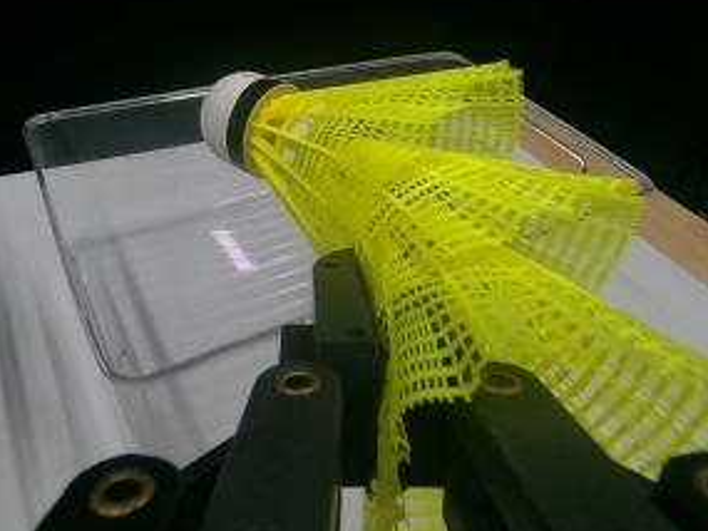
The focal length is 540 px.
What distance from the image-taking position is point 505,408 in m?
0.068

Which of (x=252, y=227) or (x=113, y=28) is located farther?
(x=113, y=28)

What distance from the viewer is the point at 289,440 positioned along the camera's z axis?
0.199ft

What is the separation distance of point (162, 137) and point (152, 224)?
5.3cm

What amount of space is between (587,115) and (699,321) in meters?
1.266

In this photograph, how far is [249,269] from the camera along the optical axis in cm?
29.4

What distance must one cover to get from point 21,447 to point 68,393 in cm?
2.8

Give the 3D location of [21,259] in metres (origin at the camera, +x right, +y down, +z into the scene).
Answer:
(-0.176, -0.003, 0.273)

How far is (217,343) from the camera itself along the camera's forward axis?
25.5 centimetres

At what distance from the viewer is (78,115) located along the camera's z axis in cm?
24.1

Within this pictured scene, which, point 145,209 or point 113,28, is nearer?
point 145,209

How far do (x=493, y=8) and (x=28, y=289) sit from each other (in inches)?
42.13

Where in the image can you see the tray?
(105,323)

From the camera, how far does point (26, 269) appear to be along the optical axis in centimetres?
26.9

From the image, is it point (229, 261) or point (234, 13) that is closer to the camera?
point (229, 261)

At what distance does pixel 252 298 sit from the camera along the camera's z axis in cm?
27.8

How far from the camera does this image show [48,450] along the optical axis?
207mm

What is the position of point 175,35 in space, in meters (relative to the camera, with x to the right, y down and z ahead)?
(-0.221, -0.284, 0.650)
